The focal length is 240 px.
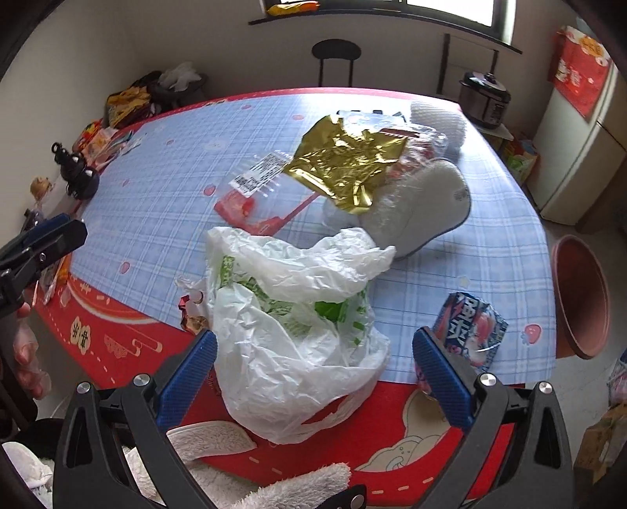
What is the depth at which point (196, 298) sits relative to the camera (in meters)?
0.183

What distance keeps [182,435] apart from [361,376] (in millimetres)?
228

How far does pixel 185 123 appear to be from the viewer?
0.552 metres

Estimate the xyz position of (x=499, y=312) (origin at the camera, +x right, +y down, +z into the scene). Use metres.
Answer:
(0.228, 0.063, 0.223)

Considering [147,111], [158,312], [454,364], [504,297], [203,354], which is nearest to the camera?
[454,364]

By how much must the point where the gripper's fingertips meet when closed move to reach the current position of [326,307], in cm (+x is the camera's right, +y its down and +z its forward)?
(1.0, 0.0, 5.8)

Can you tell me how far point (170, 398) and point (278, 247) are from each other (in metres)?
0.149

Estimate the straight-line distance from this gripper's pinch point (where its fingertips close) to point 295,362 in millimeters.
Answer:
33

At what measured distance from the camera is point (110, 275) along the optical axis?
1.092 ft

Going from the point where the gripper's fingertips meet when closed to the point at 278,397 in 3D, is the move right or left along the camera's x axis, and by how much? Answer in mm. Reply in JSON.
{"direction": "left", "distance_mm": 22}

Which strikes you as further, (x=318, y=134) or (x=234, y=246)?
(x=318, y=134)

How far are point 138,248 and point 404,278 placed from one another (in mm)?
429

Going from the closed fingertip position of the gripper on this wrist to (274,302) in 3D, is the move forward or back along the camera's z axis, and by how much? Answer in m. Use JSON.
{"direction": "forward", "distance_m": 0.046}

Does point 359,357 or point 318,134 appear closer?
point 359,357

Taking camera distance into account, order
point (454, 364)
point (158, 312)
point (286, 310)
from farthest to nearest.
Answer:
1. point (158, 312)
2. point (286, 310)
3. point (454, 364)

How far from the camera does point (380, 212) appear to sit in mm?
244

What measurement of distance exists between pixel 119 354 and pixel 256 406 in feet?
0.980

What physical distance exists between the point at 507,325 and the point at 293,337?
0.227m

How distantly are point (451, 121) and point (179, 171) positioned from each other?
542 mm

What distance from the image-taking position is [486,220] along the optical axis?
283 millimetres

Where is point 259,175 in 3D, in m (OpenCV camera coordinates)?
(-0.073, -0.118, 0.314)

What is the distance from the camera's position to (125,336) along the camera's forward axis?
10.85 inches

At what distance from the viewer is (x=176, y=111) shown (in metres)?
0.630

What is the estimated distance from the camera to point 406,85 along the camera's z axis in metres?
1.078

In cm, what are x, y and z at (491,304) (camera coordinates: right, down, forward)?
(21.9, 5.4, 23.2)

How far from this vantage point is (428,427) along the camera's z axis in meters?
0.188

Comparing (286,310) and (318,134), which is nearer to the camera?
(286,310)
